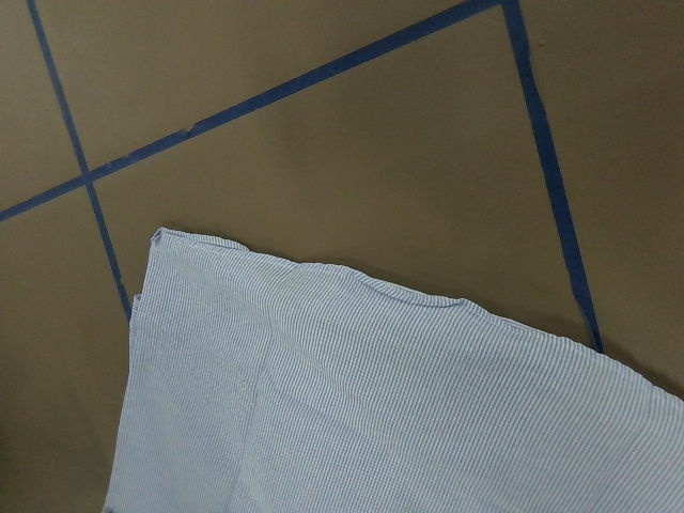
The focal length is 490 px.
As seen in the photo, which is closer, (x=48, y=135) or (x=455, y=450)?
(x=455, y=450)

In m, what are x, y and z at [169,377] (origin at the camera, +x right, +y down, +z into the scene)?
(-0.159, 0.112, 0.452)

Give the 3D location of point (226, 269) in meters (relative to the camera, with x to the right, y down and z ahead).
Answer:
(-0.096, 0.012, 0.404)

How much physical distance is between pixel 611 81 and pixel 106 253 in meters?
0.435

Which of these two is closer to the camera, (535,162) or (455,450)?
(535,162)

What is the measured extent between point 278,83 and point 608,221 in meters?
0.248

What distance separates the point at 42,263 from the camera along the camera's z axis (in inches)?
19.98

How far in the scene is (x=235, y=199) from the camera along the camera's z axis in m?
0.405

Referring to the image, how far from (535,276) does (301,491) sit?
0.861ft

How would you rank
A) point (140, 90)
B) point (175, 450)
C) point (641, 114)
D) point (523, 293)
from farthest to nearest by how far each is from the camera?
point (175, 450), point (140, 90), point (523, 293), point (641, 114)

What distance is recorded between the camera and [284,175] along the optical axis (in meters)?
0.384

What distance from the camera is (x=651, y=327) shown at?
303 mm

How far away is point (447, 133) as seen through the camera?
0.332 metres

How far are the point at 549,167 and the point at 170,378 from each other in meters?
0.362

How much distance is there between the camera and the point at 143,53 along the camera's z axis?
16.48 inches

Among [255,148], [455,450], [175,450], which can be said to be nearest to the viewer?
[455,450]

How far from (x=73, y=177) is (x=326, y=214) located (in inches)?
10.52

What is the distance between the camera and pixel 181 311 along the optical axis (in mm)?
432

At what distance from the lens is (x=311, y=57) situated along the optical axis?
1.181 ft

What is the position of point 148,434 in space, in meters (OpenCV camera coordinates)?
(-0.187, 0.172, 0.474)

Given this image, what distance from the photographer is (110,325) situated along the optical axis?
48.3 cm

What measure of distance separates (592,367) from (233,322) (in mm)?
269
